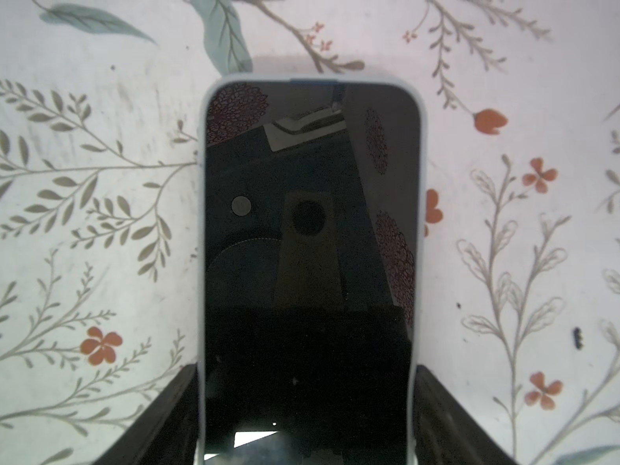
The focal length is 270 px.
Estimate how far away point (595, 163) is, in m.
0.099
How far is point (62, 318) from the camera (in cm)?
9.8
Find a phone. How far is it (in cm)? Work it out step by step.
Location: (312, 222)
Edges: (201, 273), (416, 276)
Size in pixels = √((416 − 201)² + (276 − 273)²) = 215 px
Real size ≈ 7.8 cm
Depth = focal length × real size / size in pixels = 270 × 7.8 / 215 = 9.8 cm
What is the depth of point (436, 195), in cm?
9.9
